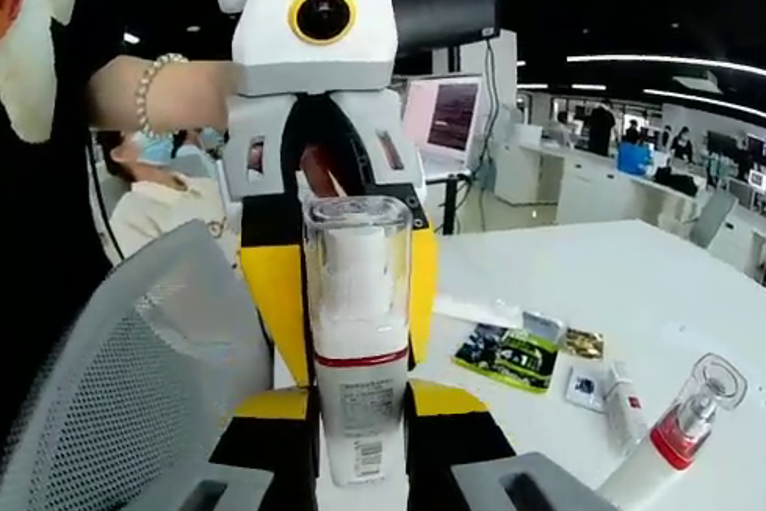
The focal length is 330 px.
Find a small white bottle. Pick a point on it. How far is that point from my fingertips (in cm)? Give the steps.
Where the fingertips would meet: pixel (388, 375), depth ≈ 12.8 cm
Small white bottle: pixel (357, 237), depth ≈ 8.1 cm
Ahead = object depth − fingertip depth = 8.1 − 12.8 = -4.7 cm
Right of the fingertips ≈ -1.2 cm
Down from the fingertips ≈ -5.6 cm
Straight-line distance = √(ahead² + right² + down²) = √((-4.7)² + (-1.2)² + (-5.6)²) = 7.4 cm
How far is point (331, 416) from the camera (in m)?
0.095
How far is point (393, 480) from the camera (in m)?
0.215
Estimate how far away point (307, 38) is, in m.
0.120
